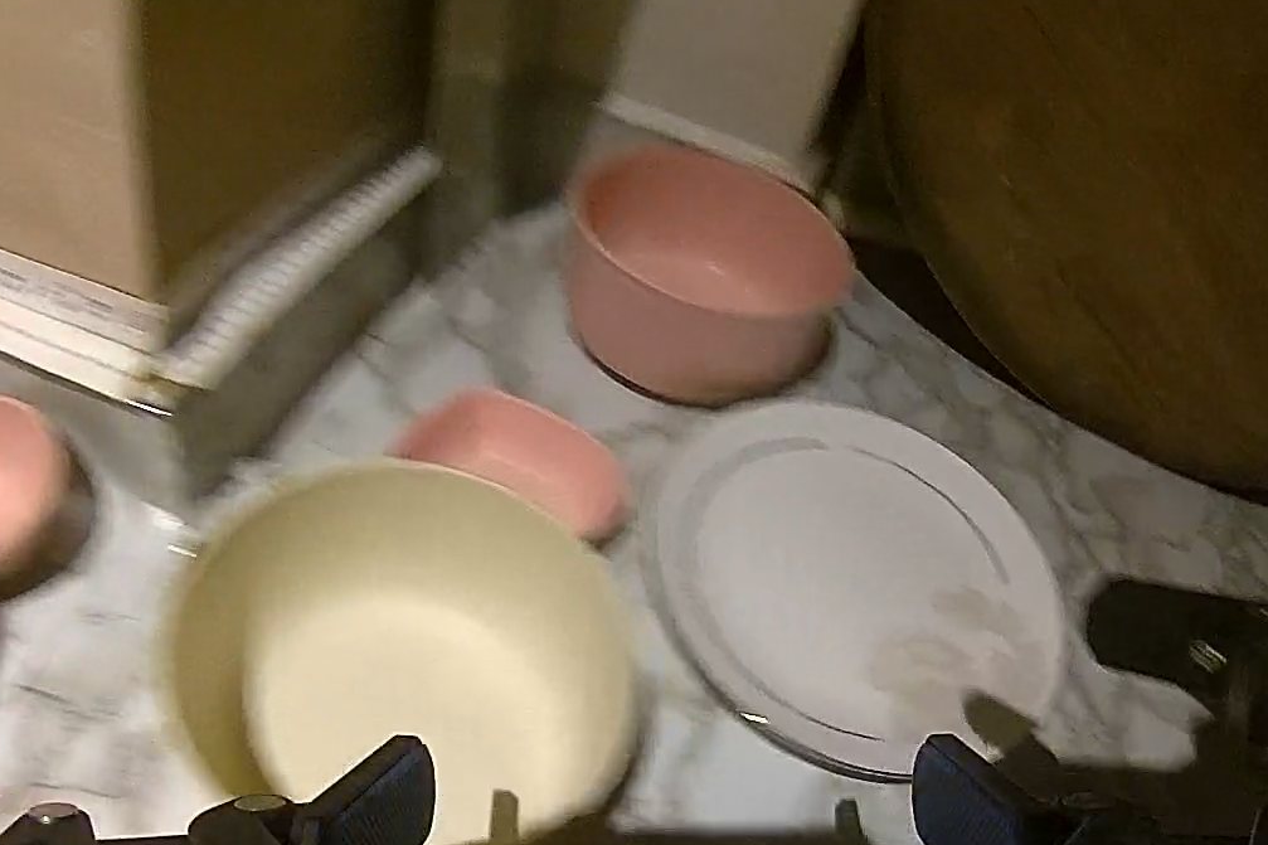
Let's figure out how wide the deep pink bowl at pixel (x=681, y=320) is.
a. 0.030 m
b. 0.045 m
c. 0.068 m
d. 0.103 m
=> d
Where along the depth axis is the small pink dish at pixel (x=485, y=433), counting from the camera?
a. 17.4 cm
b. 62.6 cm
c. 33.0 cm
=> c
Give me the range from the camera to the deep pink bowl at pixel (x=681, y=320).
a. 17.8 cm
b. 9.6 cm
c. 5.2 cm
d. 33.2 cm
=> d
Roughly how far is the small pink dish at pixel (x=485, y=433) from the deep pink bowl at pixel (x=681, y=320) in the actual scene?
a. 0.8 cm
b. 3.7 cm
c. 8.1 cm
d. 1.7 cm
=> c
